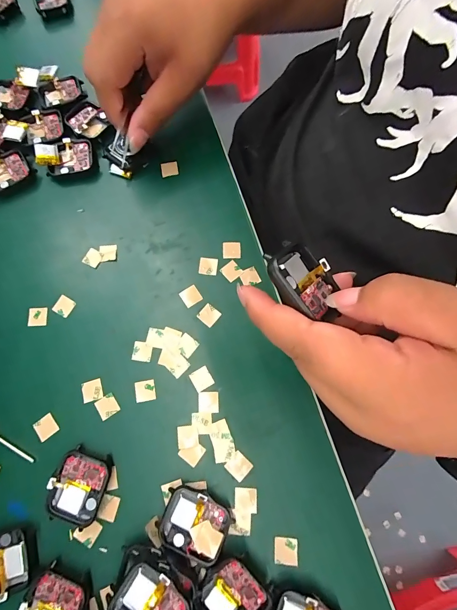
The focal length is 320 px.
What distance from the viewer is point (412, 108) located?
0.189m

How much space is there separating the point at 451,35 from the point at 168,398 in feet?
0.881

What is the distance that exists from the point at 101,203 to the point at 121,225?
0.033m

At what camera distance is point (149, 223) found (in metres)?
0.282

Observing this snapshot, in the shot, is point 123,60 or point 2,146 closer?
point 123,60

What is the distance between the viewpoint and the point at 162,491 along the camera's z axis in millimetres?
228

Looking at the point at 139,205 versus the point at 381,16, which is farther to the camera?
the point at 139,205

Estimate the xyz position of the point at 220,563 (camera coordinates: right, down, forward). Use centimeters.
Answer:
(-0.6, 16.7, 20.9)

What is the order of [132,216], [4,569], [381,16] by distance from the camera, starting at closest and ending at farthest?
[381,16] < [4,569] < [132,216]

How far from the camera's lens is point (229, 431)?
23.9cm

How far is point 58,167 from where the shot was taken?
28.3 cm

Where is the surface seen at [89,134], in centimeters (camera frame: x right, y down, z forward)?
(-13.8, -16.8, 29.9)

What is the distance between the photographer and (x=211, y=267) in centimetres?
27.3

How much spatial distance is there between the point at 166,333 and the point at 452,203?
8.20 inches

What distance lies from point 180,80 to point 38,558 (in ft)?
1.163

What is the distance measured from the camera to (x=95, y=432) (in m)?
0.235

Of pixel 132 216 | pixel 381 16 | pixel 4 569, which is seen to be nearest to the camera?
pixel 381 16

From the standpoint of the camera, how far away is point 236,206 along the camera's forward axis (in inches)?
11.40

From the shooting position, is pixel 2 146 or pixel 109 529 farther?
pixel 2 146

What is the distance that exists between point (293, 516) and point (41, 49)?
0.544 metres

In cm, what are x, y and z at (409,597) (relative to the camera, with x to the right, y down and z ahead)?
(38.8, 63.1, 72.8)

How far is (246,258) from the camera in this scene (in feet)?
0.903

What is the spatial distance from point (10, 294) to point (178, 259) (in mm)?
146
